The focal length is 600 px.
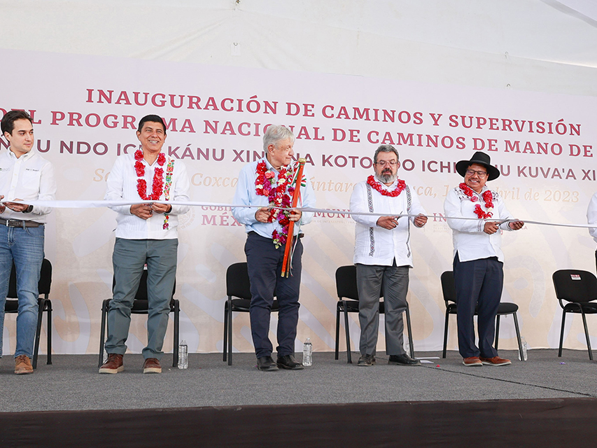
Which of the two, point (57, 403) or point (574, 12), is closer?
point (57, 403)

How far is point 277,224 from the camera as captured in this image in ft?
12.6

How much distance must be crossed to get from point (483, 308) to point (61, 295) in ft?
11.0

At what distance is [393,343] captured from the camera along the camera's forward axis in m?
4.26

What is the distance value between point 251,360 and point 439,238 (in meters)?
2.37

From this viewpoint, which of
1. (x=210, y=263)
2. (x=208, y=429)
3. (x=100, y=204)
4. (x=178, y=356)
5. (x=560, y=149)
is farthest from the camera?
(x=560, y=149)

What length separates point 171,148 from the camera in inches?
208

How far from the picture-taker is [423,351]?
18.9ft

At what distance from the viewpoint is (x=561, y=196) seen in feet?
21.0

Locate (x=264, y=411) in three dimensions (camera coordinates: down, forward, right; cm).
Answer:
(75, 242, -14)

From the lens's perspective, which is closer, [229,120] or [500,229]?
[500,229]

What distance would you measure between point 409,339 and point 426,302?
1000 millimetres

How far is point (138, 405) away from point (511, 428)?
5.32ft

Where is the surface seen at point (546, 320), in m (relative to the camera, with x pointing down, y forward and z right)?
(0.96, 6.21, 2.46)

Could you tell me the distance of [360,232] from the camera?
436 cm

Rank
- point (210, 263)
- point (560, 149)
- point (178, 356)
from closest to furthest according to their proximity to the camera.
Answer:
point (178, 356), point (210, 263), point (560, 149)

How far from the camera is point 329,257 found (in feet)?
18.5

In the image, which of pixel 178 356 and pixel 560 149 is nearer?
pixel 178 356

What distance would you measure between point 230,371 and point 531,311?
11.9 feet

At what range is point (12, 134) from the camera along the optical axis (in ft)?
11.3

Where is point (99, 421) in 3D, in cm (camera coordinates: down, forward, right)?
(75, 224, -76)

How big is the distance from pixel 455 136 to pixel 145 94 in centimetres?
306

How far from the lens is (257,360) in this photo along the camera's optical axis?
12.8ft
